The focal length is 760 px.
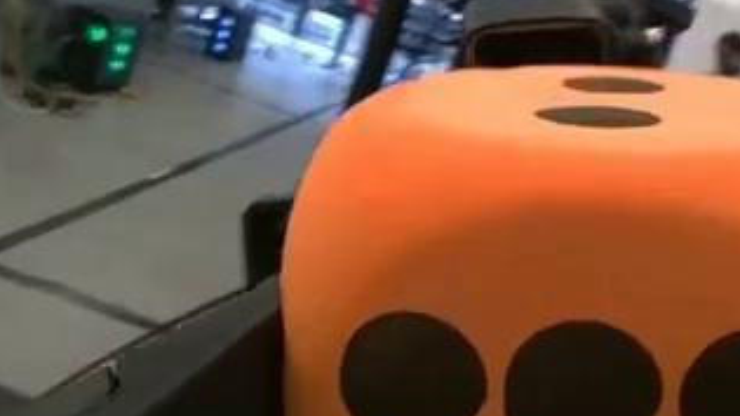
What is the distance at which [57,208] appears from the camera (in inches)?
123.50

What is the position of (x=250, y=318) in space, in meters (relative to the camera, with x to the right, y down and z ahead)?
(-0.013, 0.013, 0.094)

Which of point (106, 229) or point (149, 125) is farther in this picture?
point (149, 125)

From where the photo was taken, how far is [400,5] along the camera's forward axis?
3.474 feet

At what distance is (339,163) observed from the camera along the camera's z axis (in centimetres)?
8.6

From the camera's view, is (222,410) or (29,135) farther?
(29,135)

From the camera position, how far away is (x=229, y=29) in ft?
18.85

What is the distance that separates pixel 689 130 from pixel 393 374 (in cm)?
4.1

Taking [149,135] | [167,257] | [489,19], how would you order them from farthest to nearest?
[149,135] → [167,257] → [489,19]

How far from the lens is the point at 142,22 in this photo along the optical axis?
15.157 feet

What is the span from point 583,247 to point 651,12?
0.24 m

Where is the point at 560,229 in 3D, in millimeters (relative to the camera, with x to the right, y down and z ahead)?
(19, 2, 74)

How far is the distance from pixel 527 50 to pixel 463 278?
0.17 m

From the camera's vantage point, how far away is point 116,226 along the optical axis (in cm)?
313.3

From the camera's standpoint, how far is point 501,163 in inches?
3.01

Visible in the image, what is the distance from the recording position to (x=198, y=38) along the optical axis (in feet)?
18.58

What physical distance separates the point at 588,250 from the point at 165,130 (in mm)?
4447

